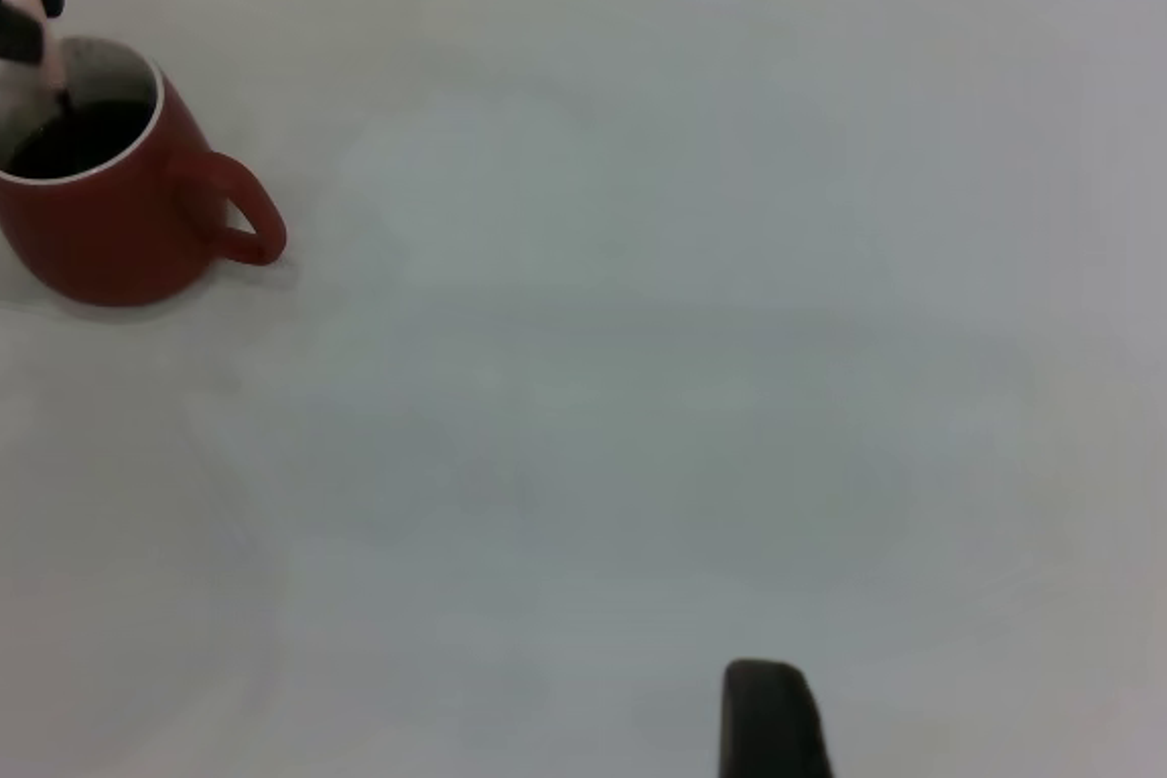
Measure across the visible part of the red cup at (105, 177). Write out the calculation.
Physical size ≈ 9.2 cm
Edges: (0, 222), (201, 136)
Size in pixels = √((201 - 0)² + (222 - 136)²) = 219 px
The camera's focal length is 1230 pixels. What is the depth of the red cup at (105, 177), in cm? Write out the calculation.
Distance = focal length × physical size / size in pixels = 1230 × 9.2 / 219 = 51.7 cm
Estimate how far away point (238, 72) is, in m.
0.640
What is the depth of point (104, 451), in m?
0.537
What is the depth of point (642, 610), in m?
0.502
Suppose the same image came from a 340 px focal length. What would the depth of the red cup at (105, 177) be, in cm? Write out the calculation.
Distance = focal length × physical size / size in pixels = 340 × 9.2 / 219 = 14.3 cm
